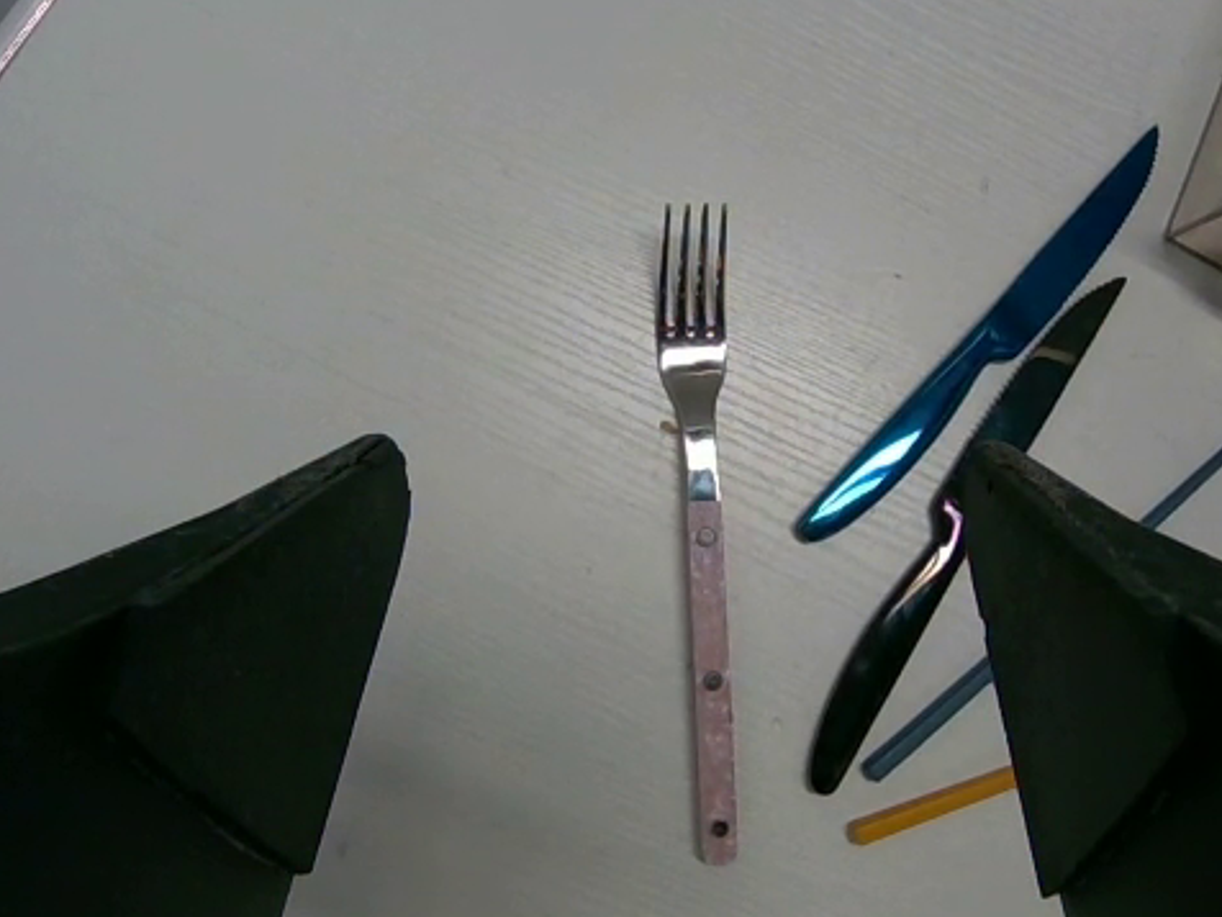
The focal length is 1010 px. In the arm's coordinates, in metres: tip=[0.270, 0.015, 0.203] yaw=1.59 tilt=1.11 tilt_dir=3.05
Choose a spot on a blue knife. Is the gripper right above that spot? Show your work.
Blue knife: at (1053, 273)
Spot straight below the gripper: (584, 520)
Error right in the picture ≈ 0.173 m
Error up in the picture ≈ 0.093 m
Picture right, in the arm's axes = (cos(yaw), sin(yaw)) = (cos(1.59), sin(1.59)) = (-0.019, 1.000)
Picture up, in the arm's axes = (-sin(yaw), cos(yaw)) = (-1.000, -0.019)
Move = error right × picture right + error up × picture up = 0.173 × (-0.019, 1.000) + 0.093 × (-1.000, -0.019) = (-0.096, 0.171) m
Target = tip + move = (0.270, 0.015) + (-0.096, 0.171) = (0.174, 0.186) m
Length of the move = √((-0.096)² + 0.171²) = 0.196 m
Lined up (within 0.02 m)? 0.196 ≥ 0.02, so no
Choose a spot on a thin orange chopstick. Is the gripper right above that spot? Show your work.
Thin orange chopstick: at (866, 830)
Spot straight below the gripper: (584, 520)
Error right in the picture ≈ 0.095 m
Error up in the picture ≈ -0.101 m
Picture right, in the arm's axes = (cos(yaw), sin(yaw)) = (cos(1.59), sin(1.59)) = (-0.019, 1.000)
Picture up, in the arm's axes = (-sin(yaw), cos(yaw)) = (-1.000, -0.019)
Move = error right × picture right + error up × picture up = 0.095 × (-0.019, 1.000) + (-0.101) × (-1.000, -0.019) = (0.099, 0.097) m
Target = tip + move = (0.270, 0.015) + (0.099, 0.097) = (0.369, 0.112) m
Length of the move = √(0.099² + 0.097²) = 0.139 m
Lined up (within 0.02 m)? 0.139 ≥ 0.02, so no
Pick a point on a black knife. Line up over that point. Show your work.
Black knife: at (1012, 419)
Spot straight below the gripper: (584, 520)
Error right in the picture ≈ 0.154 m
Error up in the picture ≈ 0.037 m
Picture right, in the arm's axes = (cos(yaw), sin(yaw)) = (cos(1.59), sin(1.59)) = (-0.019, 1.000)
Picture up, in the arm's axes = (-sin(yaw), cos(yaw)) = (-1.000, -0.019)
Move = error right × picture right + error up × picture up = 0.154 × (-0.019, 1.000) + 0.037 × (-1.000, -0.019) = (-0.040, 0.153) m
Target = tip + move = (0.270, 0.015) + (-0.040, 0.153) = (0.230, 0.168) m
Length of the move = √((-0.040)² + 0.153²) = 0.158 m
Lined up before moving (within 0.02 m)? 0.158 ≥ 0.02, so no
